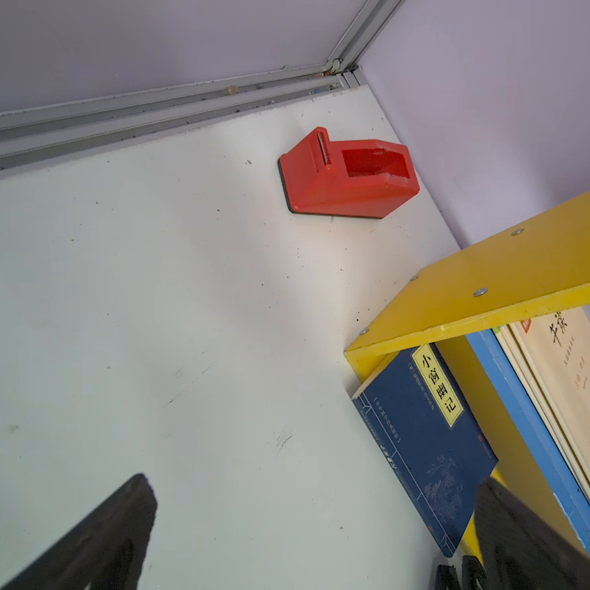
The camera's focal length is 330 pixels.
(1) Would it be false to say the navy book located at [411, 404] is to the right of the cream book located at [552, 347] from the camera's view?
Solution: yes
(2) Should I tell a person facing the camera to turn to their right from the navy book located at [411, 404] to find the cream book located at [552, 347]?
Solution: no
